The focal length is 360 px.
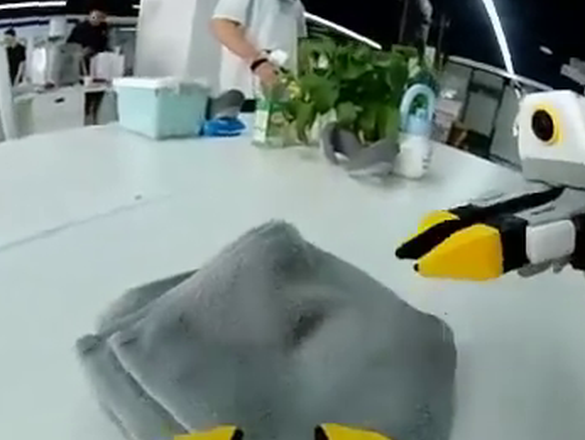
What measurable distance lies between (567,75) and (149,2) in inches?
226.25

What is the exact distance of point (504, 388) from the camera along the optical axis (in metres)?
0.213

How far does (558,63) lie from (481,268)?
5.935 metres

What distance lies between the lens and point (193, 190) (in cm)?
47.7

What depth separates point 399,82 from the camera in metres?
0.694

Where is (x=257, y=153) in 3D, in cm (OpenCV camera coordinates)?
(-7.1, -13.8, 72.7)

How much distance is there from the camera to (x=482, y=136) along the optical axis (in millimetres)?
5754

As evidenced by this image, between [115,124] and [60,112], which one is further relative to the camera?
[60,112]

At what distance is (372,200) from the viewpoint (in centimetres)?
55.8

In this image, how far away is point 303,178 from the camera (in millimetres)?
603

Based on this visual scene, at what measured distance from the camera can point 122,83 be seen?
2.516 feet

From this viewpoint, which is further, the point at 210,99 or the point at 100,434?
the point at 210,99

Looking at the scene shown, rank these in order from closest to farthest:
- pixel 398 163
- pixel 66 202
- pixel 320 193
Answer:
pixel 66 202 → pixel 320 193 → pixel 398 163

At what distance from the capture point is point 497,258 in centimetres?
17.7

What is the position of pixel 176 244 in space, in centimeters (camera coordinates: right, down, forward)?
(-11.2, 2.2, 33.4)

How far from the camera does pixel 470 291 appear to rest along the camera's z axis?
340mm

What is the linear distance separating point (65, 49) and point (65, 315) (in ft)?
11.330

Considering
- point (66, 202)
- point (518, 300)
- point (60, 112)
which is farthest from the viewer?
point (60, 112)

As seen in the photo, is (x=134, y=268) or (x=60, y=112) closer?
(x=134, y=268)

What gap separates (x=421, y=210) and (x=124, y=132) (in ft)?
2.262

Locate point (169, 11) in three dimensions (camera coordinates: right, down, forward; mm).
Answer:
(-1152, -2043, 2882)

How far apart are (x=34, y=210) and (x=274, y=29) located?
1.405 m

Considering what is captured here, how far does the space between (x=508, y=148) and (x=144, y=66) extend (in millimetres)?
5761
